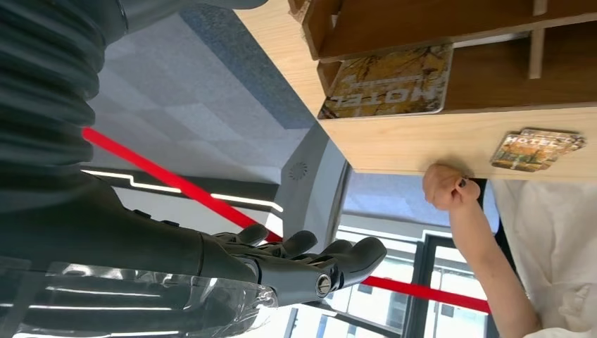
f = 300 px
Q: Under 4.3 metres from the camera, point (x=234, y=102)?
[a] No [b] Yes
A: [b] Yes
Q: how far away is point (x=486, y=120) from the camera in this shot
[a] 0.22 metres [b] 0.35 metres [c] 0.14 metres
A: [b] 0.35 metres
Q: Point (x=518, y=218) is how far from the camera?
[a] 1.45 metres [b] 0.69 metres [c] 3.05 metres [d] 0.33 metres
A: [b] 0.69 metres
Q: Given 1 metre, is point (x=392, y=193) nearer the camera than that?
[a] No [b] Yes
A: [a] No
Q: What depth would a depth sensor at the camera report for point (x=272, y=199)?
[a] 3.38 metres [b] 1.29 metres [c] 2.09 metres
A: [a] 3.38 metres
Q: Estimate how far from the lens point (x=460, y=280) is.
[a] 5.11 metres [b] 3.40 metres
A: [b] 3.40 metres
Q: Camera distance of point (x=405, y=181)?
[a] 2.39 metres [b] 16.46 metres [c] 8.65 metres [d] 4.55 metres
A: [a] 2.39 metres
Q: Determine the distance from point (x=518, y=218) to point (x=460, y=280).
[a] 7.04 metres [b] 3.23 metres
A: [b] 3.23 metres
